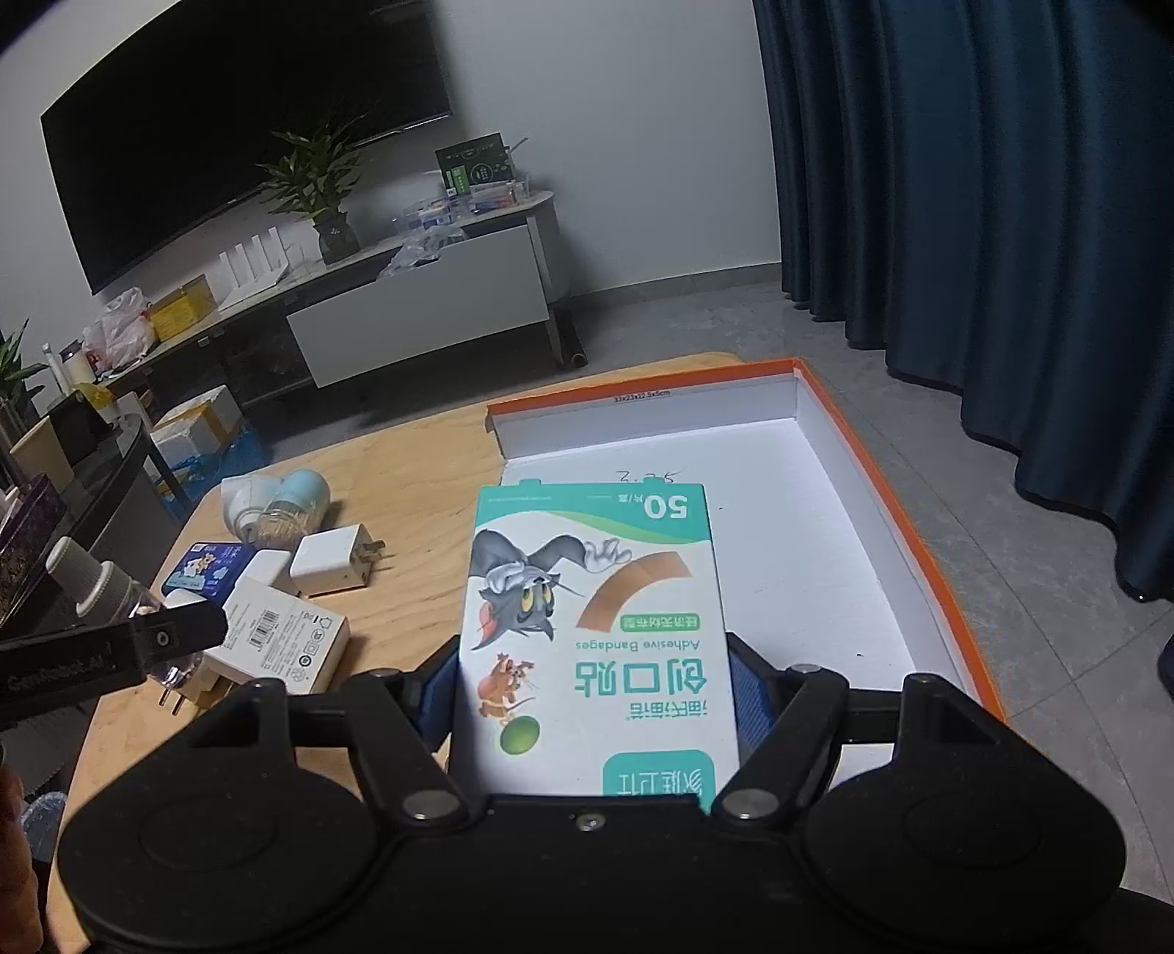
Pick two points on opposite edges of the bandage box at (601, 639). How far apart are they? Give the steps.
True size ≈ 6.0 cm
Endpoints: (462, 630), (725, 647)
Size in the image = √((725 - 462)² + (647 - 630)²) = 264 px
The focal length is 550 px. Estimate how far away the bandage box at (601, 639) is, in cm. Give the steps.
Distance from the camera = focal length · true size / size in the image = 550 · 6.0 / 264 = 12.5 cm
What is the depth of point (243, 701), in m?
0.074
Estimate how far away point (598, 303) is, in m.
1.592
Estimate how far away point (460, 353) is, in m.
1.545
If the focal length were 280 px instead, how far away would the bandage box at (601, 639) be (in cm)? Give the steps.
Distance from the camera = focal length · true size / size in the image = 280 · 6.0 / 264 = 6.4 cm
